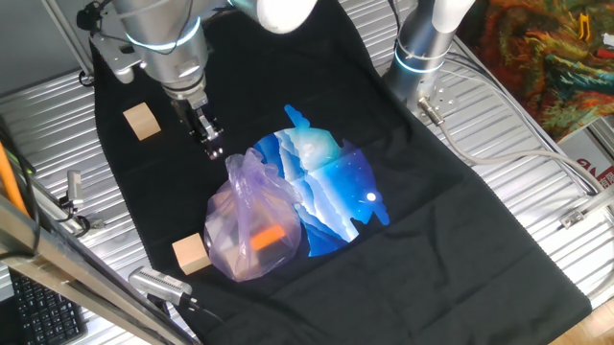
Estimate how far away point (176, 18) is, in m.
0.550
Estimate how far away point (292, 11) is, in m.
0.536
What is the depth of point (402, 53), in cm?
107.0
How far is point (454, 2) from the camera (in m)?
0.886
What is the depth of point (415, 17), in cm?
97.7
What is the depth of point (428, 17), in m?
0.945
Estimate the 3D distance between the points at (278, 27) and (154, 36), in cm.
15.8
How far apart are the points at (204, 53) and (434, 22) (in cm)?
53.7
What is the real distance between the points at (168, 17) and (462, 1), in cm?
62.7
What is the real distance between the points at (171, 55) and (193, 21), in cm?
5.4
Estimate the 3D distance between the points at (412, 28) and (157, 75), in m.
0.613
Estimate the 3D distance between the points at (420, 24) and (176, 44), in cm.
59.6
